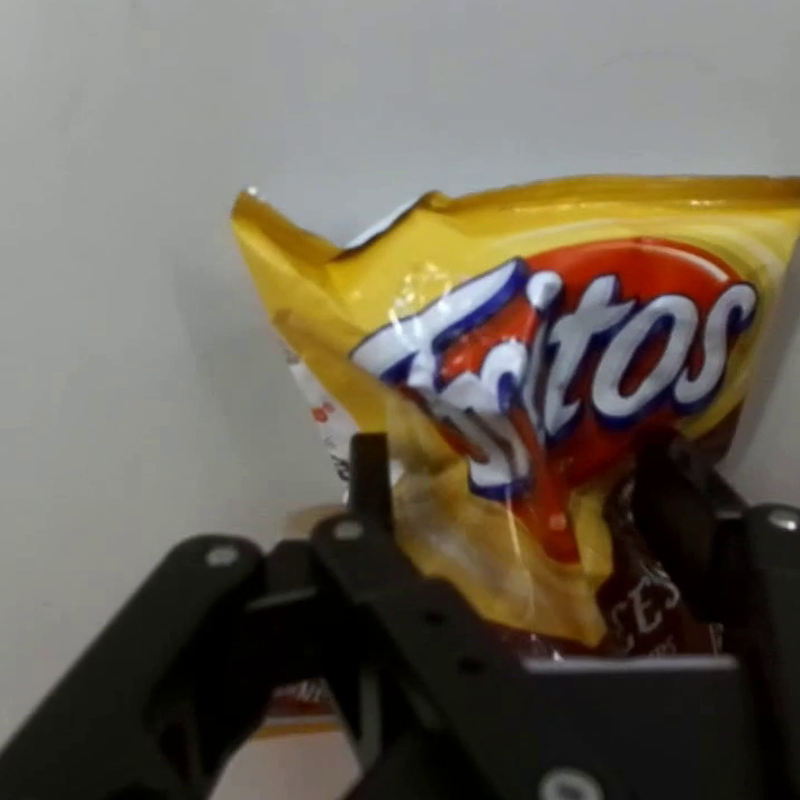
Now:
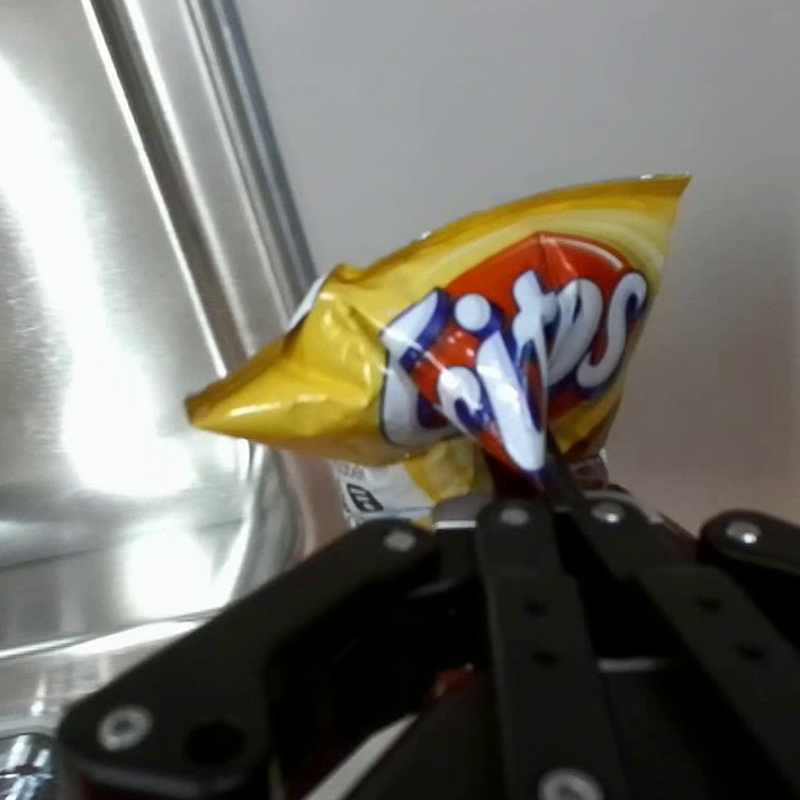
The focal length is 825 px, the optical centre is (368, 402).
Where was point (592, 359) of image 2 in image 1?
moved
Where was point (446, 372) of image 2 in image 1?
moved
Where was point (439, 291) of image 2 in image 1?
moved
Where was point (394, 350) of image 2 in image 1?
moved
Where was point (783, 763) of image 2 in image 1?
on the gripper
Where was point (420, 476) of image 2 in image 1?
moved
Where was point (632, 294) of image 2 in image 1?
moved
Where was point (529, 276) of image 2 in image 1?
moved
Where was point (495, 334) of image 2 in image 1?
moved
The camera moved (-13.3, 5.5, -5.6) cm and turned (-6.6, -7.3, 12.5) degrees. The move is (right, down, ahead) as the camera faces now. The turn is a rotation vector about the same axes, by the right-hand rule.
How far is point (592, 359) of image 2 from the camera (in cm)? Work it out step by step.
In image 1: it moved, so can't triangulate
Depth ≈ 15.5 cm
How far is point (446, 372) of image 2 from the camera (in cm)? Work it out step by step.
In image 1: it moved, so can't triangulate
Depth ≈ 14.8 cm
